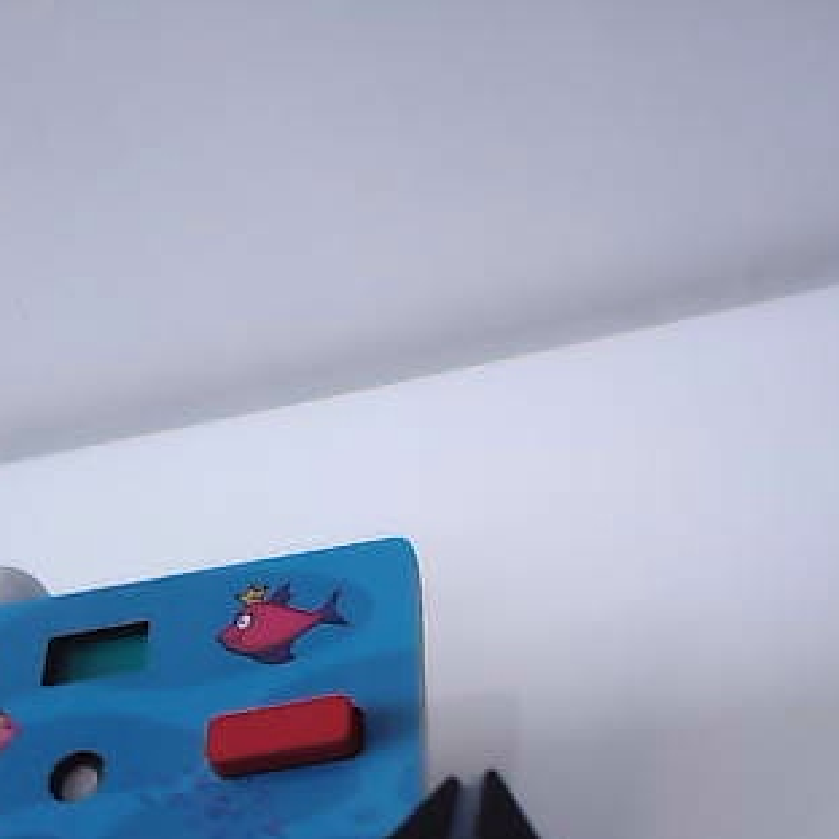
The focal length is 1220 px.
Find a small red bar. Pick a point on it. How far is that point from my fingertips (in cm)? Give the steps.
Where the fingertips would meet: pixel (469, 813), depth ≈ 13.7 cm
Small red bar: pixel (307, 732), depth ≈ 26.0 cm
Forward = object depth - fingertip depth = 26.0 - 13.7 = 12.3 cm
Right of the fingertips ≈ -4.2 cm
Down from the fingertips ≈ 0.4 cm
Distance = √(forward² + right² + down²) = √(12.3² + (-4.2)² + 0.4²) = 13.0 cm
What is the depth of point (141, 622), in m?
0.294
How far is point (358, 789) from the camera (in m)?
0.259
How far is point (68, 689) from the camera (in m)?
0.286
